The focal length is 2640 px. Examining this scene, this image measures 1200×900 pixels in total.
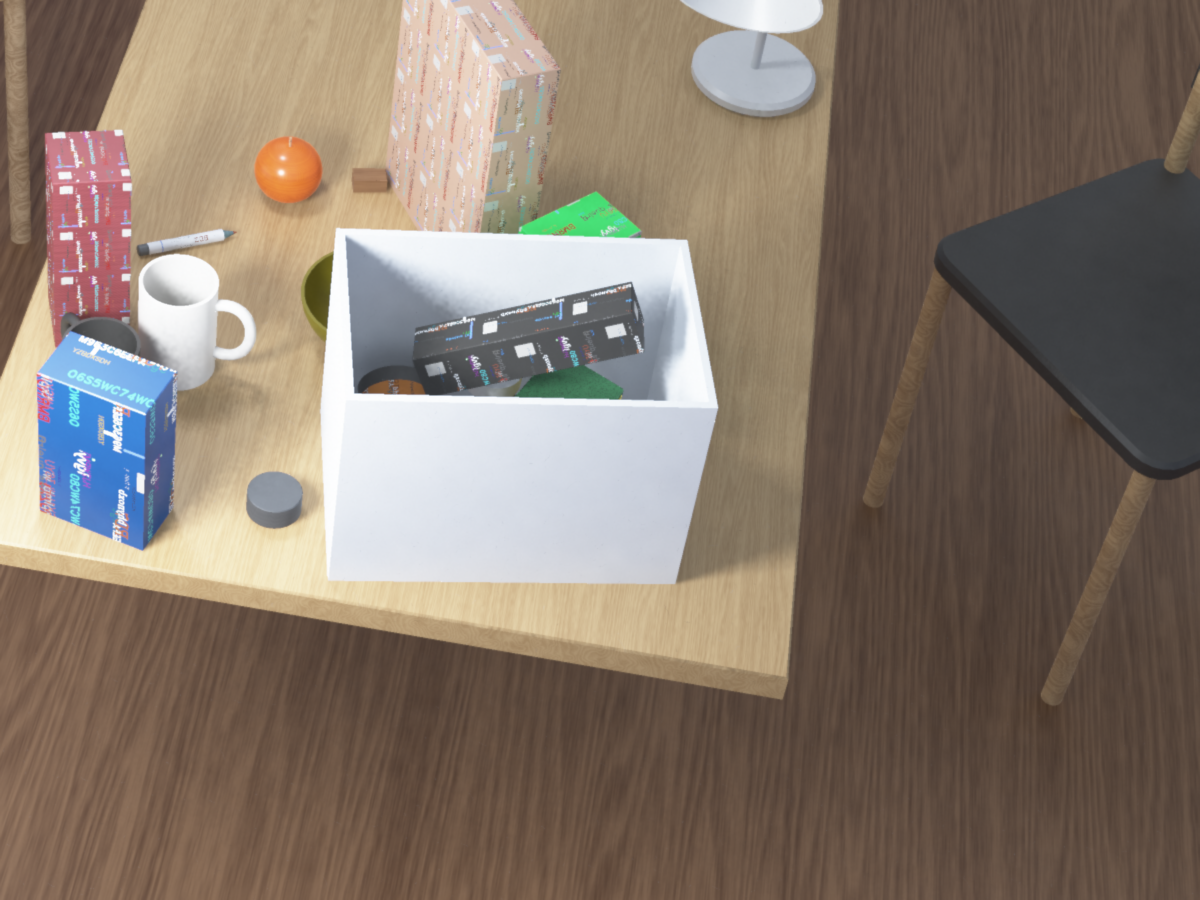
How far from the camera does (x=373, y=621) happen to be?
7.353ft

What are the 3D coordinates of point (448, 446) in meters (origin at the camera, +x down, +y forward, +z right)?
(-0.003, 2.134, -0.122)

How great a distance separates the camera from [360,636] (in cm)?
331.1

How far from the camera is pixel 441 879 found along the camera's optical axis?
307.9cm

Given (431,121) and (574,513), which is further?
(431,121)

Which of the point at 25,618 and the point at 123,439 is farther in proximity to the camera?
the point at 25,618

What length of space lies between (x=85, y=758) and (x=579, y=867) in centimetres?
59.8

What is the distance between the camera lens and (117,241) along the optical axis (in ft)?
7.57

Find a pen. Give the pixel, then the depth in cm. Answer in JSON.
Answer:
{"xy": [183, 242], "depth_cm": 248.8}

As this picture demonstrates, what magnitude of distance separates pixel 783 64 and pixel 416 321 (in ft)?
2.20

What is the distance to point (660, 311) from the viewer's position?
7.608ft

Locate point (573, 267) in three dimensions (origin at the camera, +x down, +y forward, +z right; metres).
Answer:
(-0.157, 2.269, -0.023)

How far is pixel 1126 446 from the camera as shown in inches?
121.12

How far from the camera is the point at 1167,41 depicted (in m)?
4.42

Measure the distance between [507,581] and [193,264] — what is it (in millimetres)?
402

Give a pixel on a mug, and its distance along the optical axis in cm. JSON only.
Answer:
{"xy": [185, 318], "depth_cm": 230.5}

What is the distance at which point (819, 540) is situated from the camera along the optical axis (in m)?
3.53

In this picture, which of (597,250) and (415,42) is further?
(415,42)

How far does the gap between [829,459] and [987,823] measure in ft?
2.02
